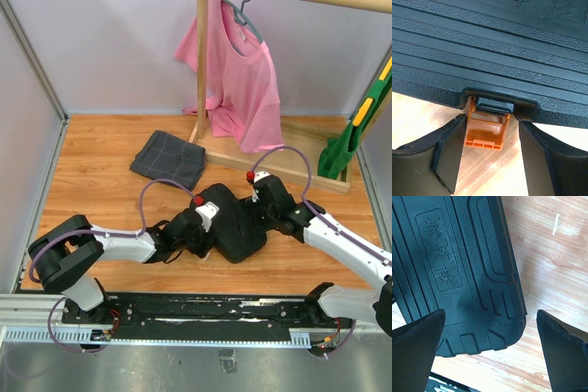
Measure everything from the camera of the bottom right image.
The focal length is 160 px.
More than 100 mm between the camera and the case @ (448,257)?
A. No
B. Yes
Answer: B.
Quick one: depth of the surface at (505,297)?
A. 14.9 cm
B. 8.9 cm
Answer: A.
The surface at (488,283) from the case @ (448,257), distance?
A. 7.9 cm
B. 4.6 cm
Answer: B.
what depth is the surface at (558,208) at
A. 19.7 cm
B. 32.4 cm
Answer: A.
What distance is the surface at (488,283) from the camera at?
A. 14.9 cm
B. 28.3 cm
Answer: A.
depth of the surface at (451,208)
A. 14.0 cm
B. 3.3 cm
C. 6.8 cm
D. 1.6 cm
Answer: A.
